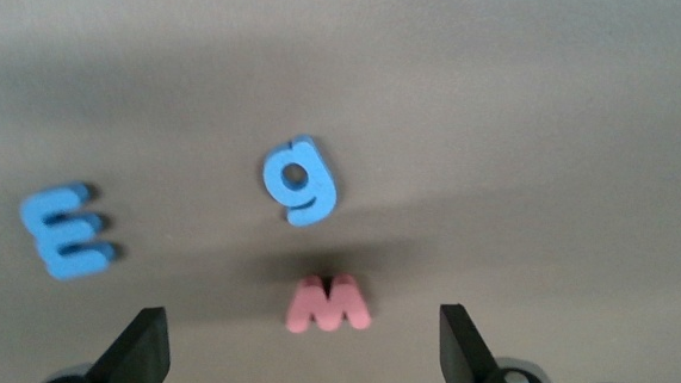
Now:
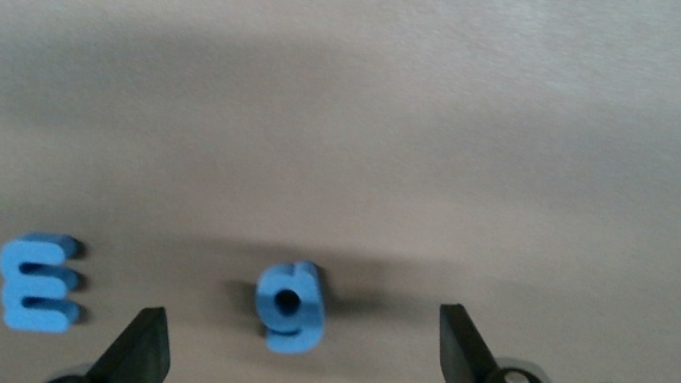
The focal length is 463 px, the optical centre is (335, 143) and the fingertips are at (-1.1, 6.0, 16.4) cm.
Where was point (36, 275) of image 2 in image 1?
[61, 224]
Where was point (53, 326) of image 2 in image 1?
[93, 266]
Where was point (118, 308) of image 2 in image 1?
[150, 236]
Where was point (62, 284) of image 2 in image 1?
[88, 227]
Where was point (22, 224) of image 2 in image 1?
[32, 184]
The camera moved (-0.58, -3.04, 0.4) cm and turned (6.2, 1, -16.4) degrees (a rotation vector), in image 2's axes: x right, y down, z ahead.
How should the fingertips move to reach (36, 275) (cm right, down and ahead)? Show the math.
Match in image 1: (61, 224)
Lens distortion: small
With the camera's turn undone = (61, 224) rotated by (-6.2, -1, 16.4) degrees = (26, 192)
Parallax in y = 192 - 275 = -83 px
Pixels from centre = 192 - 143 = 49 px
Depth = (focal length × move down - pixels from centre × move ahead) / parallax = (463 × (-3.04) - 49 × 0.4) / (-83) = (-1407.52 - 19.6) / (-83) = -1427.12 / (-83) = 17.2 cm
Right of the camera ≈ -11.3 cm
Down from the camera ≈ 4.9 cm
From the fingertips = (right, down, depth) - fingertips = (-11.3, 4.9, 17.2) - (-1.1, 6.0, 16.4) = (-10.2, -1.1, 0.8) cm
Between the fingers? no
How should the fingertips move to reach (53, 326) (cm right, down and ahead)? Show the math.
Match in image 1: (93, 266)
Lens distortion: small
With the camera's turn undone = (93, 266) rotated by (-6.2, -1, 16.4) degrees = (43, 244)
Parallax in y = 244 - 326 = -82 px
Pixels from centre = 244 - 143 = 101 px
Depth = (focal length × move down - pixels from centre × move ahead) / parallax = (463 × (-3.04) - 101 × 0.4) / (-82) = (-1407.52 - 40.4) / (-82) = -1447.92 / (-82) = 17.7 cm
Right of the camera ≈ -10.9 cm
Down from the camera ≈ 7.1 cm
From the fingertips = (right, down, depth) - fingertips = (-10.9, 7.1, 17.7) - (-1.1, 6.0, 16.4) = (-9.8, 1.1, 1.3) cm
Between the fingers? no
